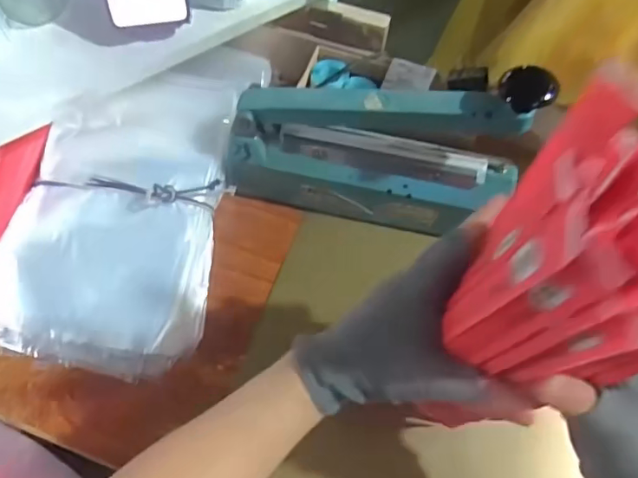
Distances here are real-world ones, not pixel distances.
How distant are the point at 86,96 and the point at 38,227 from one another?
0.144 m

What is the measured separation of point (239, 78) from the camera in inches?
24.16

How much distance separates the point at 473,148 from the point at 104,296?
1.355ft

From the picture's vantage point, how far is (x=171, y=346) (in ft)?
1.576

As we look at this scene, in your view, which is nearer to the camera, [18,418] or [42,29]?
[18,418]

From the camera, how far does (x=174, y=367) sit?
47.8 centimetres

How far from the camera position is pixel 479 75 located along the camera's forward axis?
1.809 feet

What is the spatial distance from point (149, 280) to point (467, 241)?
0.306m

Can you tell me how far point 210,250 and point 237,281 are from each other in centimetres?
4.4

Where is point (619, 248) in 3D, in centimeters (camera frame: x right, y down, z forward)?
(11.0, 0.4, 18.5)

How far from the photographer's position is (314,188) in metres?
0.539

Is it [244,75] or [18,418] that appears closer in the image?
[18,418]

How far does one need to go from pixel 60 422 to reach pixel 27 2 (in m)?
0.429

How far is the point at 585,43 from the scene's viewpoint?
0.495 meters

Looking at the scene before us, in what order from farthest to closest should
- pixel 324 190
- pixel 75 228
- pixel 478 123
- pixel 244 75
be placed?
pixel 244 75
pixel 324 190
pixel 75 228
pixel 478 123

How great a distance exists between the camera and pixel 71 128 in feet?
1.700

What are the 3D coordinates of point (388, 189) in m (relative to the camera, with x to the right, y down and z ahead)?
(0.072, -0.051, 0.516)

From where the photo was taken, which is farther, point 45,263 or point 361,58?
point 361,58

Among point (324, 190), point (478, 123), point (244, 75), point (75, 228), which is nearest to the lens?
point (478, 123)

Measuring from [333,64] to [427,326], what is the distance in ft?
1.249

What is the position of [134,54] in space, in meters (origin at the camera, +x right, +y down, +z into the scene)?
(-0.192, -0.192, 0.513)

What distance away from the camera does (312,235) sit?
670 millimetres

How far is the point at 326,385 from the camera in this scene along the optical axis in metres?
0.293
